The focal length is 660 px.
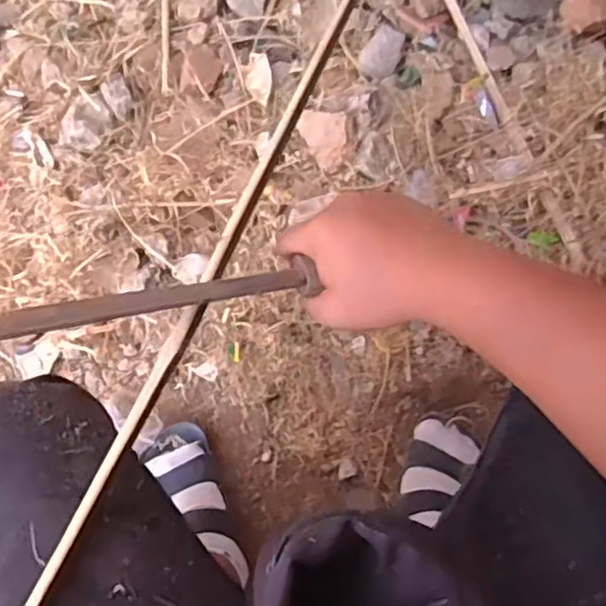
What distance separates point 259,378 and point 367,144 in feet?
1.109

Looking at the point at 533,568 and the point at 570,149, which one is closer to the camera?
the point at 533,568

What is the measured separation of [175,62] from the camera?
0.941 meters

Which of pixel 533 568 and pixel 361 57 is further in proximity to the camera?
pixel 361 57

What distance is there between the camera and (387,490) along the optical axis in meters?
0.812

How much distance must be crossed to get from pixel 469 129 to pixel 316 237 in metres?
0.566

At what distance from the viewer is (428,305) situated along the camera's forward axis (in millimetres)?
401

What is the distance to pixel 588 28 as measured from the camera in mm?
941

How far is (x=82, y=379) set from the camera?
82.5 centimetres

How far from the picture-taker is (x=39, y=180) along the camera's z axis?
2.901 feet

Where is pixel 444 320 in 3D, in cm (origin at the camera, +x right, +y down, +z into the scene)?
(8.1, 1.1, 39.8)

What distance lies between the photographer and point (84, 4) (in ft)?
3.205

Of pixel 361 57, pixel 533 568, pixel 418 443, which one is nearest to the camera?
pixel 533 568

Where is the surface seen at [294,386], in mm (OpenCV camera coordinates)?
(-14, 107, 838)

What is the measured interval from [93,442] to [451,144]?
660 millimetres

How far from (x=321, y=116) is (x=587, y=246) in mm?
375

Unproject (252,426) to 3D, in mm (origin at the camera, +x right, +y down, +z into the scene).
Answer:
(-66, 156, 819)

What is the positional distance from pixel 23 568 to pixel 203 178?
60.1 cm

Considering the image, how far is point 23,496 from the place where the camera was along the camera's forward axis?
38.8cm

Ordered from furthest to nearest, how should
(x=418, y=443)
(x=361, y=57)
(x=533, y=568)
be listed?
(x=361, y=57), (x=418, y=443), (x=533, y=568)

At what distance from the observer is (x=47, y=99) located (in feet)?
3.017

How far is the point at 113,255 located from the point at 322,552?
1.922 feet
